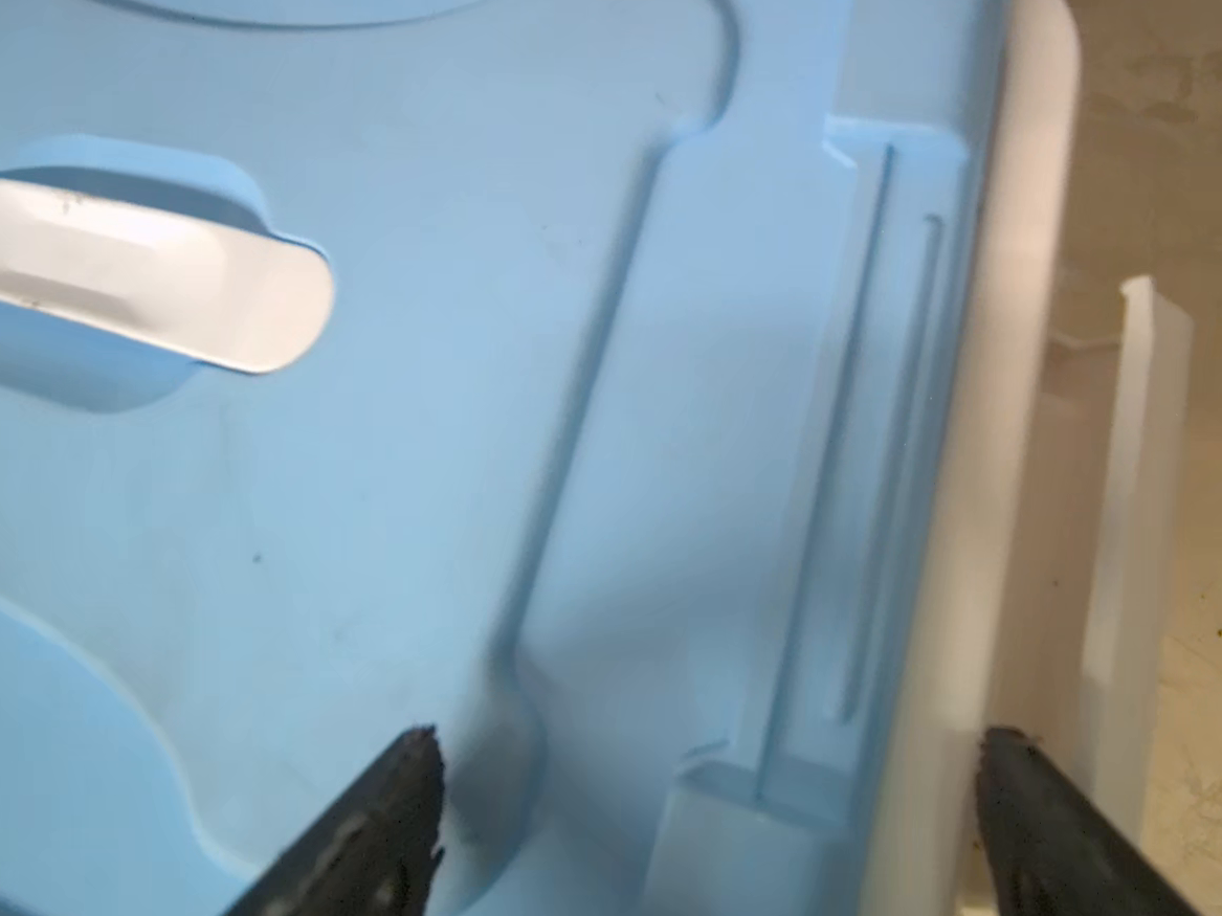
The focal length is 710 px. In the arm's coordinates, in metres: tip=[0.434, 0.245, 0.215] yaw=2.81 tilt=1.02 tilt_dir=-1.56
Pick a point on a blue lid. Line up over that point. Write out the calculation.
Blue lid: at (585, 67)
Going straight down, the gripper lands at: (702, 779)
Error right in the picture: about -0.012 m
Error up in the picture: about 0.110 m
Picture right, in the arm's axes = (cos(yaw), sin(yaw)) = (cos(2.81), sin(2.81)) = (-0.946, 0.326)
Picture up, in the arm's axes = (-sin(yaw), cos(yaw)) = (-0.326, -0.946)
Move = error right * picture right + error up * picture up = -0.012 * (-0.946, 0.326) + 0.110 * (-0.326, -0.946) = (-0.025, -0.108) m
Goal = tip + move = (0.434, 0.245) + (-0.025, -0.108) = (0.409, 0.137) m
Length of the move = sqrt((-0.025)^2 + (-0.108)^2) = 0.111 m
Lined up before moving (within 0.02 m)? 0.111 >= 0.02, so no
